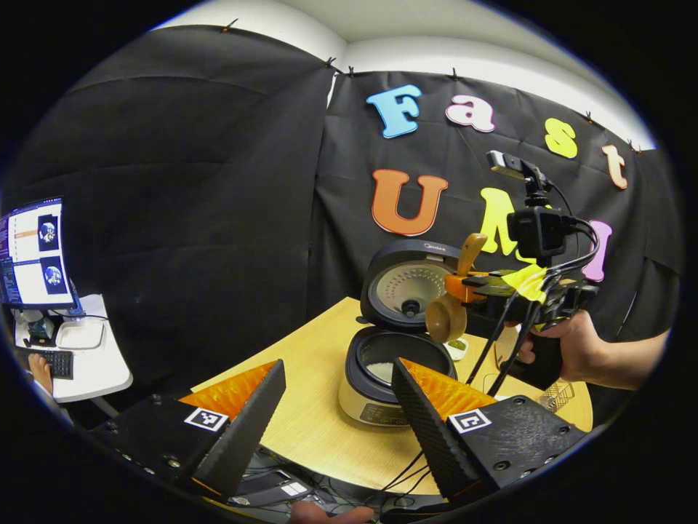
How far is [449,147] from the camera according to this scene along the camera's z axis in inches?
31.54

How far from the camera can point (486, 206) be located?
803 mm

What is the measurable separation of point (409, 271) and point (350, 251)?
63.4cm

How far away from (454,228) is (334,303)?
687 millimetres

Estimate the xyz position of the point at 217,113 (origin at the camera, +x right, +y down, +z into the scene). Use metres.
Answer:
(-0.439, -0.573, 0.527)

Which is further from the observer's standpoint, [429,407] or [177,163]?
[177,163]

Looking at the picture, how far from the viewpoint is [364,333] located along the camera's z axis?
18.91 inches

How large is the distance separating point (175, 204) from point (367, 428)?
856 mm

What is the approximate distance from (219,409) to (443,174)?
3.343 ft

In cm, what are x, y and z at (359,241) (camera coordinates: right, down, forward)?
(4.6, -10.3, 100.9)

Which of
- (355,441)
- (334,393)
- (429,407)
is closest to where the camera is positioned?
(429,407)

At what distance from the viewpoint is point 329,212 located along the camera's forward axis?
101.2 centimetres

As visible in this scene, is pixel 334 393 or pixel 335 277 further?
pixel 335 277

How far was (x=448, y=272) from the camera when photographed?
1.241 feet

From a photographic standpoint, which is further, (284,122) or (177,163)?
(284,122)

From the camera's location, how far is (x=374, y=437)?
327 mm

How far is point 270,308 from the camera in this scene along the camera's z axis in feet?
3.277

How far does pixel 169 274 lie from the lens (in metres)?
0.608

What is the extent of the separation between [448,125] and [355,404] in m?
1.131

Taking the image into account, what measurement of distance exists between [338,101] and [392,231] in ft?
2.541

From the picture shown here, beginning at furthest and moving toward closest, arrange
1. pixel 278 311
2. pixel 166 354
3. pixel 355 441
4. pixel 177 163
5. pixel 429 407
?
pixel 278 311, pixel 166 354, pixel 177 163, pixel 355 441, pixel 429 407

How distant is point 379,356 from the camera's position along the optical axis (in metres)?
0.504

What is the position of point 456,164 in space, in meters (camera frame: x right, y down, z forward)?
(0.446, -0.464, 0.812)
